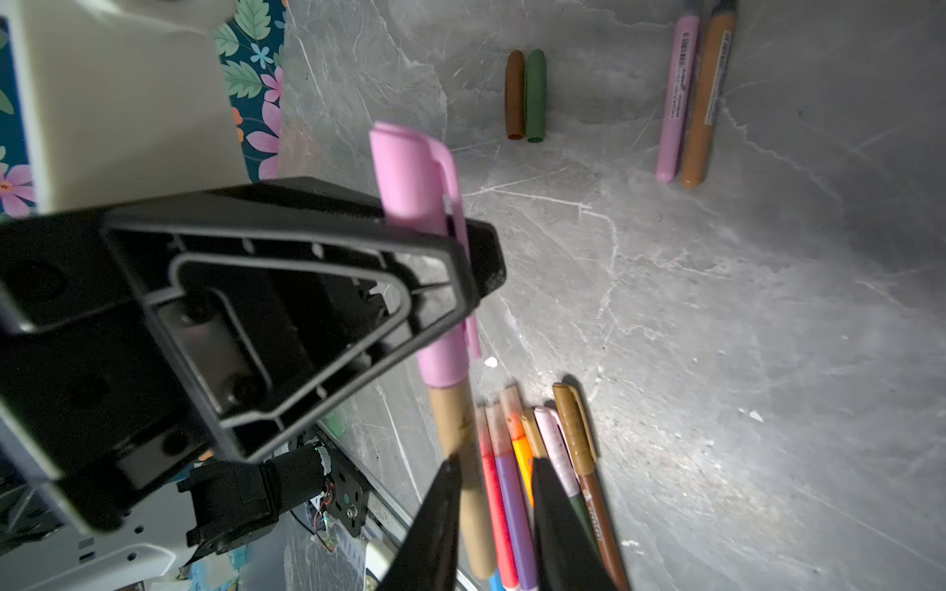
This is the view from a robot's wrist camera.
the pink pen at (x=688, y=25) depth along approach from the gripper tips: 15.6 cm
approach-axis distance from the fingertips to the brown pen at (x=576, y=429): 9.8 cm
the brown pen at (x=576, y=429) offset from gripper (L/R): right by 5.8 cm
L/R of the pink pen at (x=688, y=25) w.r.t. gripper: right
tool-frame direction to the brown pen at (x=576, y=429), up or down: down
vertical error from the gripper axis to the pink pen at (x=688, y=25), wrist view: up by 12.5 cm
